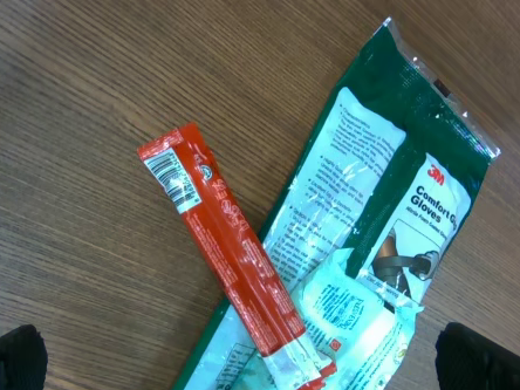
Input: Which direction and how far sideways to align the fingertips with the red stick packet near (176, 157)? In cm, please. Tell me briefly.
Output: About 3.3 centimetres left.
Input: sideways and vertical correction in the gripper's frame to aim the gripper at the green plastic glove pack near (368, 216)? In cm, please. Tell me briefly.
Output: Move the gripper 7.6 centimetres right and 3.1 centimetres down.
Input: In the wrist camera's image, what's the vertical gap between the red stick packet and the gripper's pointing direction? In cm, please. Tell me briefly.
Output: Offset is 1.2 centimetres up.
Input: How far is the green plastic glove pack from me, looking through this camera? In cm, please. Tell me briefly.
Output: Depth: 23.0 centimetres.
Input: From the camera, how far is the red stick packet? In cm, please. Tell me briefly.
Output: It's roughly 19.2 centimetres from the lens.
